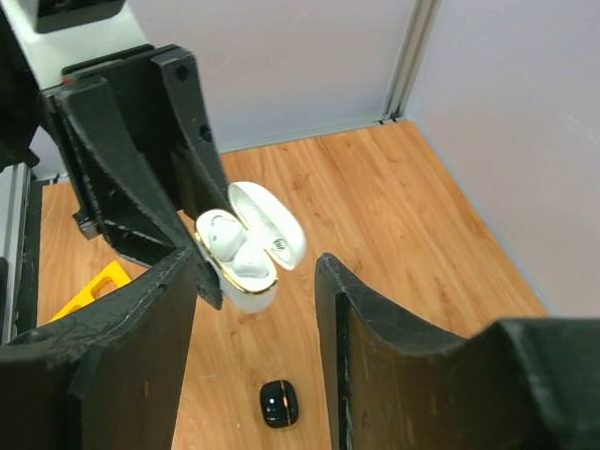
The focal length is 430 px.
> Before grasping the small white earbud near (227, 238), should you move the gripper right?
nope
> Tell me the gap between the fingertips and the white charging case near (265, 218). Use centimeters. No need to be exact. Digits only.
5
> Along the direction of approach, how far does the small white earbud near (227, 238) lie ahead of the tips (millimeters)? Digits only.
31
